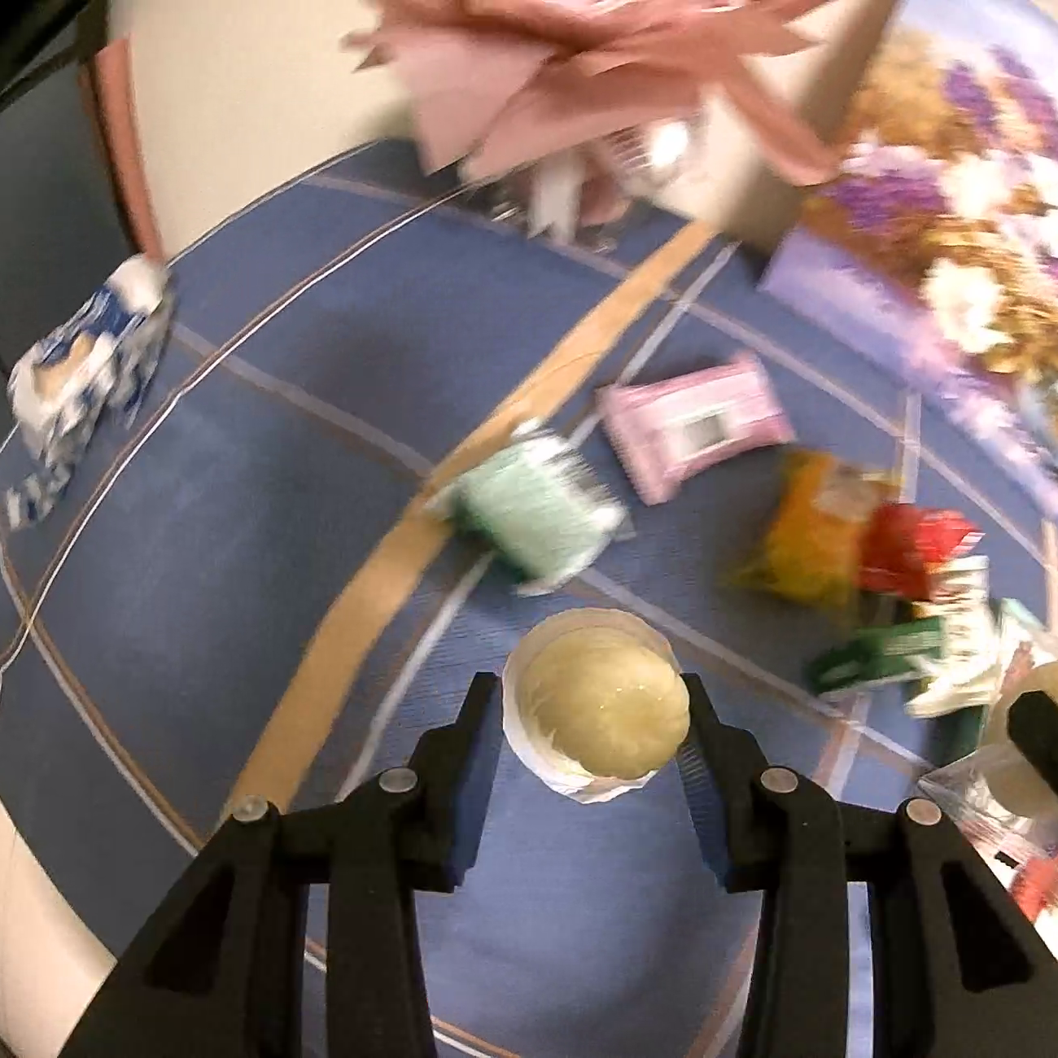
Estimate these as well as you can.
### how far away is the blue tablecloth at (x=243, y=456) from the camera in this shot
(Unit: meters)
approx. 0.212 meters

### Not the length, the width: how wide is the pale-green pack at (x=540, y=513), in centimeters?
approx. 5.4 centimeters

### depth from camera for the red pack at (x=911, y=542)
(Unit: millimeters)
approx. 205 millimeters

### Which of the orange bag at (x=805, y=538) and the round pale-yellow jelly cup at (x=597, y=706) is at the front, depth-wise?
the round pale-yellow jelly cup

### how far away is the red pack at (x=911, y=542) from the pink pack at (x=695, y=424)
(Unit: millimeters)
approx. 122 millimeters

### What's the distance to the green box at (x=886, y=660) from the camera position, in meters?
approx. 0.183 meters

